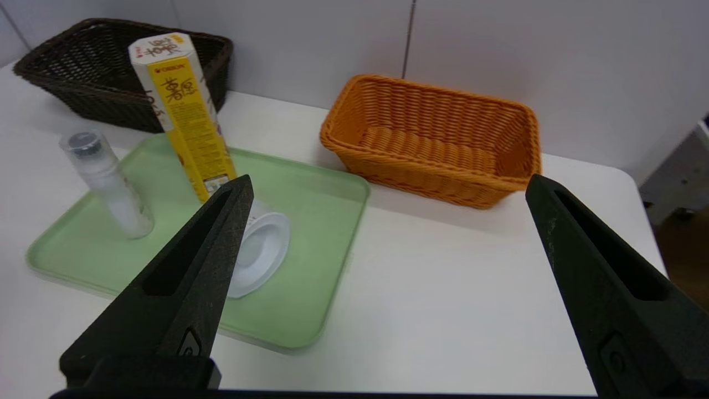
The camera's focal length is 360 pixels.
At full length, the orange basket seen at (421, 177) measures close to 0.289 m.
